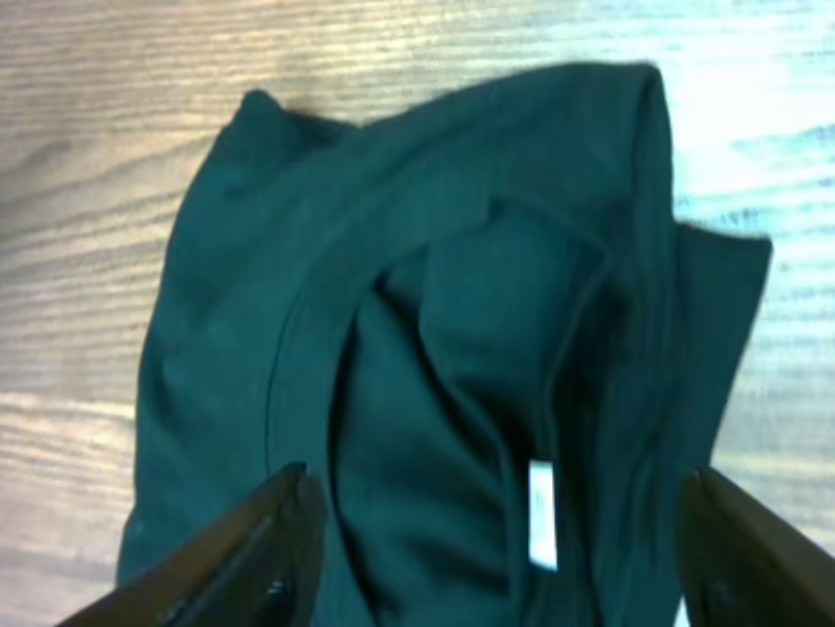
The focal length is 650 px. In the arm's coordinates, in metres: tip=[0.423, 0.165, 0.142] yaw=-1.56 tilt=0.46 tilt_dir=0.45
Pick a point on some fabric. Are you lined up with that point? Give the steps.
Fabric: at (451, 315)
Where the gripper would land: (578, 359)
Offset right in the picture ≈ -0.045 m
Offset up in the picture ≈ 0.014 m
Picture right, in the arm's axes = (cos(yaw), sin(yaw)) = (cos(-1.56), sin(-1.56)) = (0.011, -1.000)
Picture up, in the arm's axes = (-sin(yaw), cos(yaw)) = (1.000, 0.011)
Move = offset right × picture right + offset up × picture up = -0.045 × (0.011, -1.000) + 0.014 × (1.000, 0.011) = (0.014, 0.045) m
Goal = tip + move = (0.423, 0.165) + (0.014, 0.045) = (0.437, 0.210) m
Length of the move = √(0.014² + 0.045²) = 0.047 m
Lined up (within 0.02 m)? 0.047 ≥ 0.02, so no
